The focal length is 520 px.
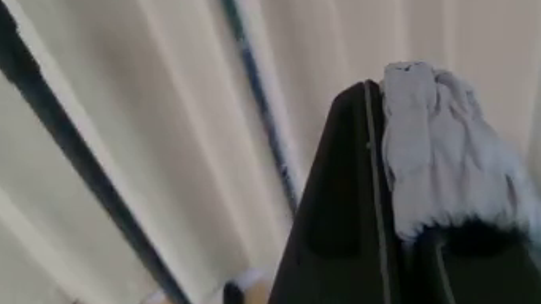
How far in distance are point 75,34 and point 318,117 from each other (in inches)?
14.17

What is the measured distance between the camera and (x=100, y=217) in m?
0.980

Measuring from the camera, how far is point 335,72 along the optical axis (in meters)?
0.792

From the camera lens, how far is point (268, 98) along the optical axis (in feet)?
2.533

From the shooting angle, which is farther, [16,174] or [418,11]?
[16,174]

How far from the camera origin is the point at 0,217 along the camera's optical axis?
3.173ft

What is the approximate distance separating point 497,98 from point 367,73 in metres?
0.231

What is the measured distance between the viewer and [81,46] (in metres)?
0.695

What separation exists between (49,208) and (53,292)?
0.321 m

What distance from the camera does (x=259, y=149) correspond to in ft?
2.726

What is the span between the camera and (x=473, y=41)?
75.2cm

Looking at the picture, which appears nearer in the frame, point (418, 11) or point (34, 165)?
point (418, 11)

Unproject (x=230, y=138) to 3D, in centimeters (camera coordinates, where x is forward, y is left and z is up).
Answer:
(83.6, 5.9, 2.4)

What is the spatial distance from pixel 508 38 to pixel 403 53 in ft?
0.541

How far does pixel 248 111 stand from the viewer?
30.52 inches

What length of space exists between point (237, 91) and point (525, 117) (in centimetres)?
47.5

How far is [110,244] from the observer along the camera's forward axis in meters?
1.026

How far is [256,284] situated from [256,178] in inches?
14.46

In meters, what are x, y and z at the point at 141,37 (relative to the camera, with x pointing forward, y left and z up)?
(0.745, 0.175, 0.162)

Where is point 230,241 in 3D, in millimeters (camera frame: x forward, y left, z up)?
(1081, 75, -178)

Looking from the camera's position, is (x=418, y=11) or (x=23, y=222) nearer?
(x=418, y=11)
